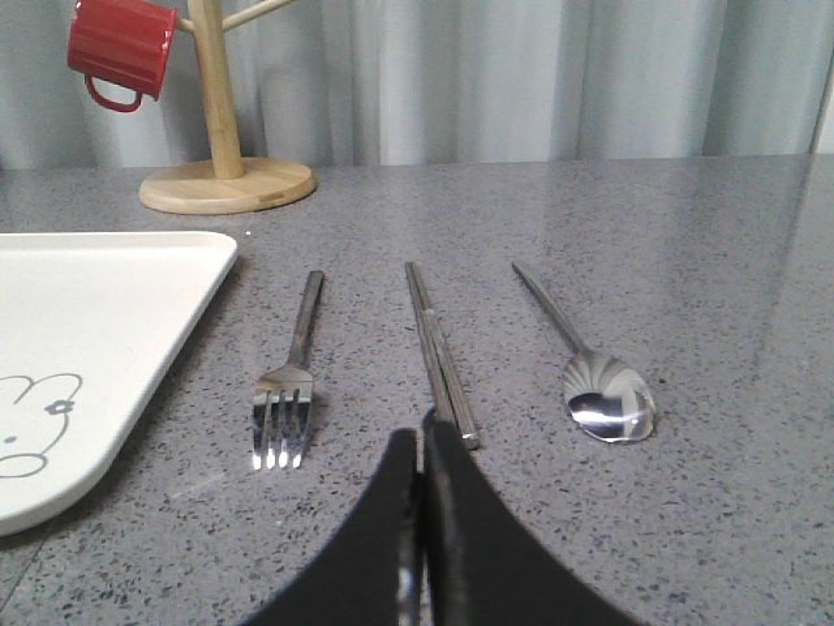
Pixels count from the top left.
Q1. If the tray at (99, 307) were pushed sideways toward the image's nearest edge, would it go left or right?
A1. left

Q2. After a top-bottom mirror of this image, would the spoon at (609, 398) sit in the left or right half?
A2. right

